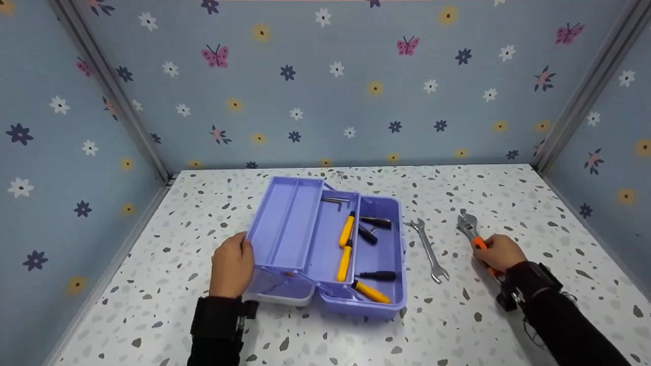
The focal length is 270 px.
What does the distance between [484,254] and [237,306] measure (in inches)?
18.68

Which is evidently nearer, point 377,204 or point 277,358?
point 277,358

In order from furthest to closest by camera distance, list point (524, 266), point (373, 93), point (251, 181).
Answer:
point (251, 181), point (373, 93), point (524, 266)

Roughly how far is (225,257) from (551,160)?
0.955 m

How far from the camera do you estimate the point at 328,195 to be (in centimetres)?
63.7

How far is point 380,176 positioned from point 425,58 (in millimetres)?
334

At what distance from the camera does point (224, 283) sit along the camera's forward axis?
40.5cm

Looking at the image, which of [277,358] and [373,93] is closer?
[277,358]

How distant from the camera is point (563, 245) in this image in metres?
0.619

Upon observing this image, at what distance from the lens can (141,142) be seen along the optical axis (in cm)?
76.7

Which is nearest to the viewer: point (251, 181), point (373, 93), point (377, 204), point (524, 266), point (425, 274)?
point (524, 266)

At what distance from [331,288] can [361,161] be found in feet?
1.543

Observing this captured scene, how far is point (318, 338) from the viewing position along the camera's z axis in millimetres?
486

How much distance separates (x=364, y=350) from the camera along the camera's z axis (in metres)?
0.469

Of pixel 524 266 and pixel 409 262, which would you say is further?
pixel 409 262

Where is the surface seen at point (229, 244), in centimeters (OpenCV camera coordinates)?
(-17.1, 9.5, 44.0)

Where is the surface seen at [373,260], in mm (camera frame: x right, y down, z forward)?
(90, 166, 596)

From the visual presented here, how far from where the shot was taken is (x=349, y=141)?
806 mm

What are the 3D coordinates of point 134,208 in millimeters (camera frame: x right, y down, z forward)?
(-557, 63, 753)

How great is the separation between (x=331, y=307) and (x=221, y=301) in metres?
0.218

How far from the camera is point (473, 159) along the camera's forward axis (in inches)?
33.57

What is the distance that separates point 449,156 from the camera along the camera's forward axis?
0.844m

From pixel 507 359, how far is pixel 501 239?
8.18 inches
